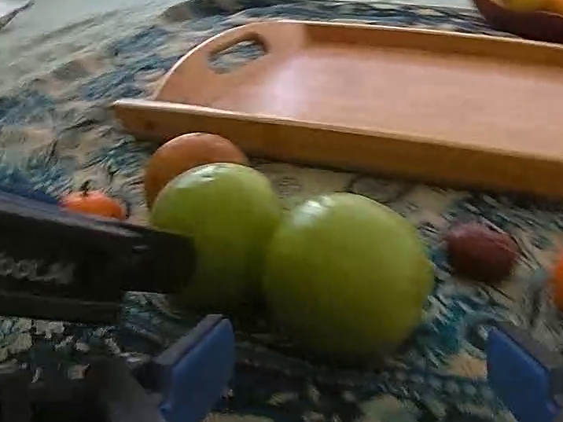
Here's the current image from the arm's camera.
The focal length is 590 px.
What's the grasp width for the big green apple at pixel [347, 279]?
The width of the big green apple at pixel [347, 279] is 5.4 centimetres.
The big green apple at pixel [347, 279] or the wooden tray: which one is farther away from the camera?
Depth comparison of the big green apple at pixel [347, 279] and the wooden tray: the farther is the wooden tray.
